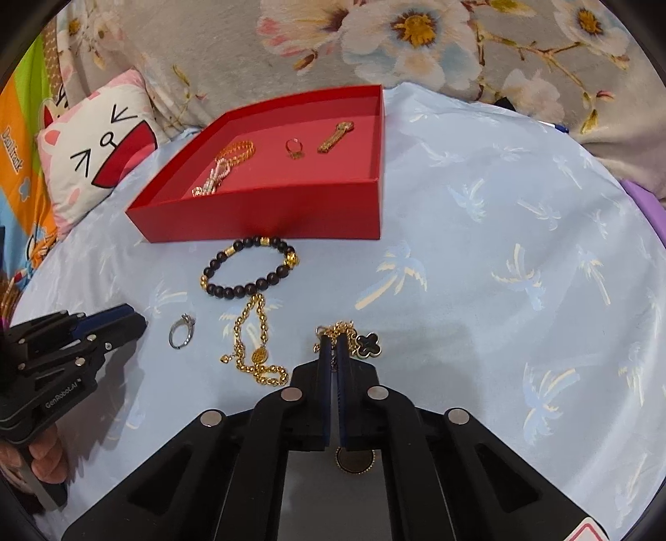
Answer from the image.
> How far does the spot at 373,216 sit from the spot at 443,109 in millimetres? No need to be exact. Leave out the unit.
268
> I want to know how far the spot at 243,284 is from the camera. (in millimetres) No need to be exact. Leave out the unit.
168
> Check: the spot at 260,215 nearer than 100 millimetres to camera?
no
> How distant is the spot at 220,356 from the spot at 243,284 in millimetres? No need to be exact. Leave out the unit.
53
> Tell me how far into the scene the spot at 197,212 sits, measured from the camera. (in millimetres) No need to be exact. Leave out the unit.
176
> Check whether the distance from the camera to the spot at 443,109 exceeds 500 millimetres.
no
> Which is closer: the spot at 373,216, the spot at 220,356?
spot at 220,356
